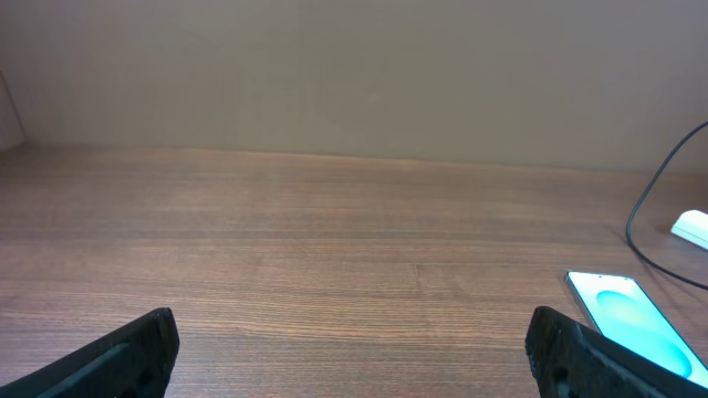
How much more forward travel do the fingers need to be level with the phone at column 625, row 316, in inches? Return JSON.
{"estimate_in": 7.1}
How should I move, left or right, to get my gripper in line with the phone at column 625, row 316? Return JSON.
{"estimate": "right"}
